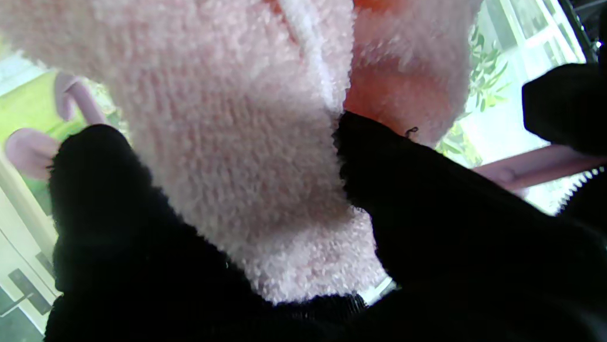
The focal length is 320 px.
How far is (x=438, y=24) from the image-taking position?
8.8cm

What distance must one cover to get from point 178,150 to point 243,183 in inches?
0.62

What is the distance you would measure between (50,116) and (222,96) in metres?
0.490

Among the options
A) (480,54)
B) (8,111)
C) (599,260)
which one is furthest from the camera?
(480,54)

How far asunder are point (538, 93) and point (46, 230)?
0.310 metres

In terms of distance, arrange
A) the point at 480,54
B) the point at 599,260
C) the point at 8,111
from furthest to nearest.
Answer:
the point at 480,54
the point at 8,111
the point at 599,260

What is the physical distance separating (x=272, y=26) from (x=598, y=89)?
76 mm

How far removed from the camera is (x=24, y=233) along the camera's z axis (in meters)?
0.403

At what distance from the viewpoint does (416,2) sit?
8.5 cm

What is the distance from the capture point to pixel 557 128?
0.087 metres

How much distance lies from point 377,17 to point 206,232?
0.228 ft

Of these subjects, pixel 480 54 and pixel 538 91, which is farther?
pixel 480 54

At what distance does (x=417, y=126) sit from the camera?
96mm

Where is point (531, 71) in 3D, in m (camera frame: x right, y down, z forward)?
(0.496, -0.218, 0.749)

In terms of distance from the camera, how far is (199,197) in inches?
2.62

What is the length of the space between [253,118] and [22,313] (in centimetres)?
54.3

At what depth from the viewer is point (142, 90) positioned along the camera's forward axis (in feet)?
0.189

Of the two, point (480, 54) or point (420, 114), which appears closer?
point (420, 114)

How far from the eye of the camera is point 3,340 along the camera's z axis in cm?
39.4

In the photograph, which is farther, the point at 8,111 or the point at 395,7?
the point at 8,111

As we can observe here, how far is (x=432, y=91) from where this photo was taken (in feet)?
0.308

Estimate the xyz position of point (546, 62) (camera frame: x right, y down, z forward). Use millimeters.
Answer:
(533, -241, 757)

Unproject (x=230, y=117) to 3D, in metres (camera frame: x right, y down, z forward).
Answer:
(-0.015, -0.011, 0.065)
